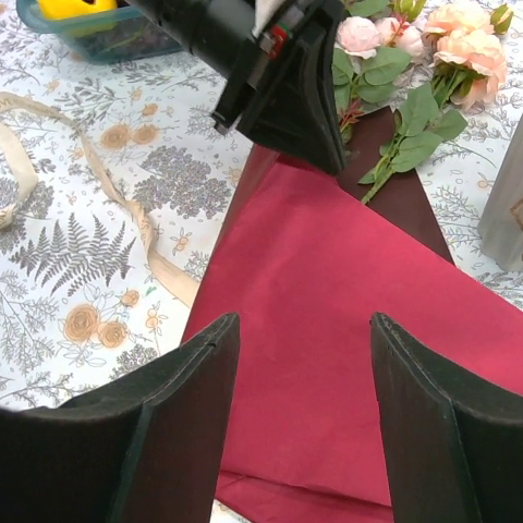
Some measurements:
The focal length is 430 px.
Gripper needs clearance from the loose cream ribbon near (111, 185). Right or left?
right
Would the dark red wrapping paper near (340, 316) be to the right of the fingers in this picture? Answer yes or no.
yes
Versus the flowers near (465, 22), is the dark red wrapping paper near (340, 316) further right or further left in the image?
left
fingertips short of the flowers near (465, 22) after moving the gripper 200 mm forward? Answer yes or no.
yes
